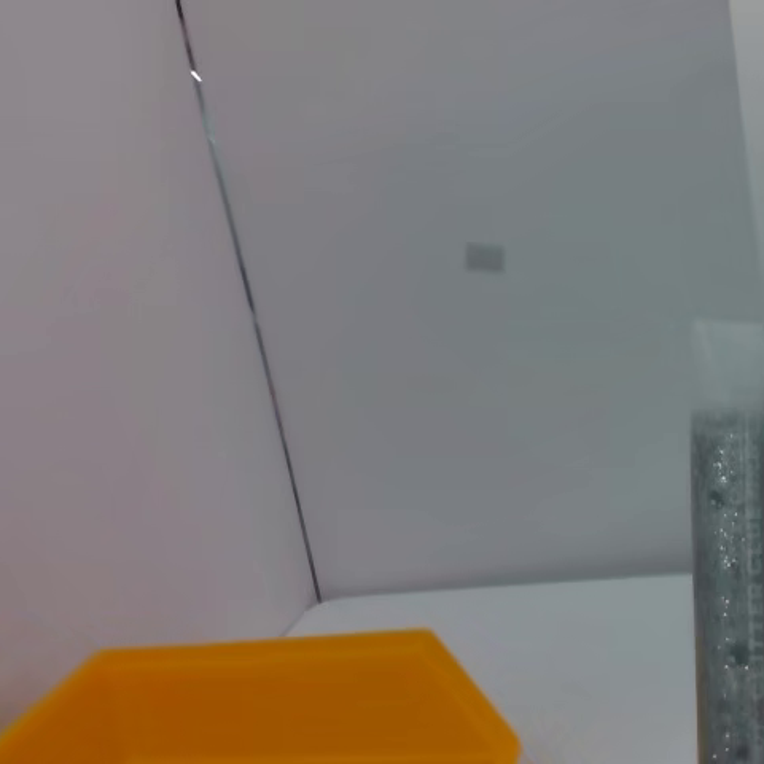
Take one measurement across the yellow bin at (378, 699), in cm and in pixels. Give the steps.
Real size ≈ 20.7 cm
Edge pixels: (46, 697), (484, 697)
Size in pixels = 484 - 46 = 438 px
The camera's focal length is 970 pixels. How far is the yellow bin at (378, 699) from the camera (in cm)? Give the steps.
Depth = focal length * real size / size in pixels = 970 * 20.7 / 438 = 45.8 cm
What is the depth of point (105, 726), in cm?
48.7
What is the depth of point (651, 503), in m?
0.763
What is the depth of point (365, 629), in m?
0.754
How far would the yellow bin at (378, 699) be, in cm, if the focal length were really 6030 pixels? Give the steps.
Depth = focal length * real size / size in pixels = 6030 * 20.7 / 438 = 285.0 cm
